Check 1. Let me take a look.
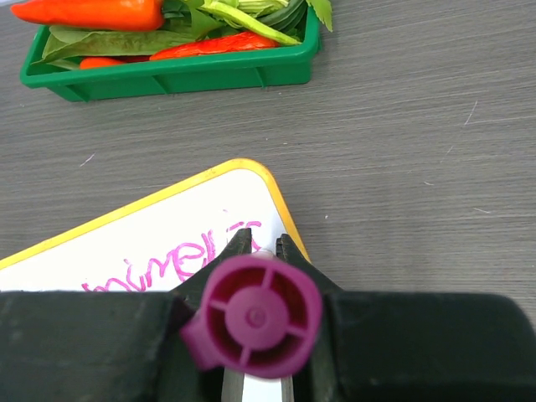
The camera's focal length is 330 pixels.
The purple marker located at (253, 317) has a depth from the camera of five centimetres.
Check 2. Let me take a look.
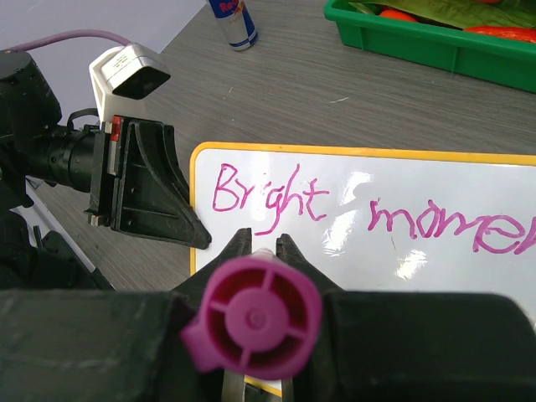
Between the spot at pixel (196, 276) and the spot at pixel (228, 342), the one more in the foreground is the spot at pixel (228, 342).
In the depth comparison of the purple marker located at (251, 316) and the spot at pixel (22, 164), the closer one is the purple marker located at (251, 316).
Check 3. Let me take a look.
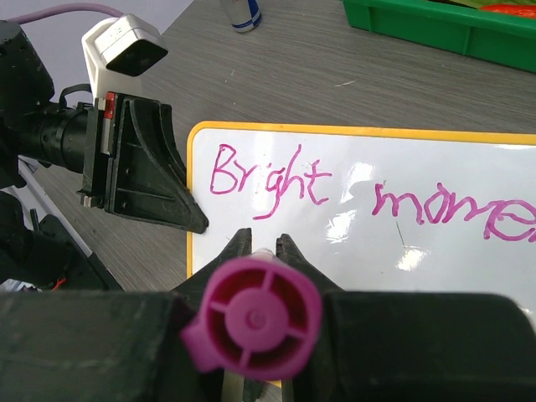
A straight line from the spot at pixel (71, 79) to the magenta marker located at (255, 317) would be seventy centimetres long.
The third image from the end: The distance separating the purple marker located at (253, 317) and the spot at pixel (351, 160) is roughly twenty-eight centimetres.
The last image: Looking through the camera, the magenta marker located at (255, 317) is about five centimetres away.
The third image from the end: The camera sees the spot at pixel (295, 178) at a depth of thirty-three centimetres.
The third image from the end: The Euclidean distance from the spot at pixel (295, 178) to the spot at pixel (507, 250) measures nineteen centimetres.
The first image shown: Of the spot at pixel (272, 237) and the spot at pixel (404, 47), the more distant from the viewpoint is the spot at pixel (404, 47).
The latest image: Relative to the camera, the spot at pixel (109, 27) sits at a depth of twenty-five centimetres.
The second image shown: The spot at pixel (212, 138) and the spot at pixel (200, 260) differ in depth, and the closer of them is the spot at pixel (200, 260).
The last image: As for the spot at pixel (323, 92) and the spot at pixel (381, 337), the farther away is the spot at pixel (323, 92).
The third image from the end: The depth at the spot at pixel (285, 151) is thirty-four centimetres.
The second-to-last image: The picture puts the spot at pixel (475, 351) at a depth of three centimetres.
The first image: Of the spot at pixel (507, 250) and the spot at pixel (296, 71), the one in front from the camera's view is the spot at pixel (507, 250).
